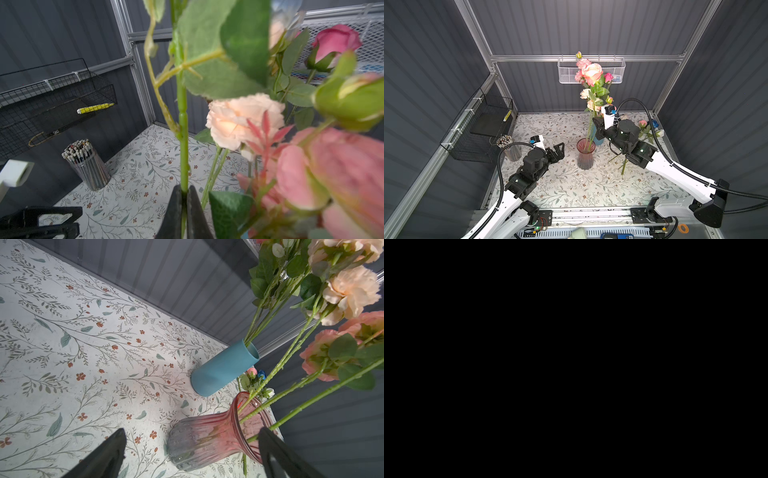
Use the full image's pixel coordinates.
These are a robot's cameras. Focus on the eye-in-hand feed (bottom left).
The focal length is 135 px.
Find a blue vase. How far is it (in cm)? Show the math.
Location: (224, 367)
Edges: (193, 388), (255, 346)
Size in the image = √((255 − 193)² + (388 − 346)²) = 75 px
True size ≈ 22.4 cm
Distance = focal length × true size ÷ size in the image = 135 × 22.4 ÷ 75 = 40.3 cm
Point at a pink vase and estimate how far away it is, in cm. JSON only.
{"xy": [207, 443], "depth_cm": 24.3}
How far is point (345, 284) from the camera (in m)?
0.18
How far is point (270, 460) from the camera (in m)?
0.08
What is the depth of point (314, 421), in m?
0.61
